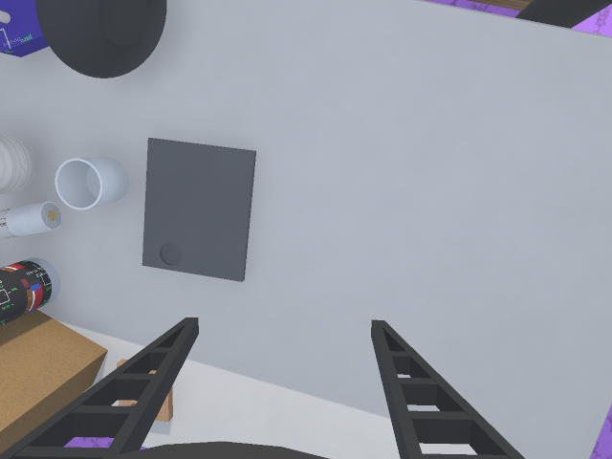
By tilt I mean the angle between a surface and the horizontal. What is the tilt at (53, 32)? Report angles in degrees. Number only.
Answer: 51
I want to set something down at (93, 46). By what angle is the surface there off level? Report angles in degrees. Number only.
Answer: 48
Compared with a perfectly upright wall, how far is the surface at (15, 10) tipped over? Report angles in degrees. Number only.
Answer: 90
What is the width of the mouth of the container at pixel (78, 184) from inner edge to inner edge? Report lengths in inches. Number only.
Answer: 1.9
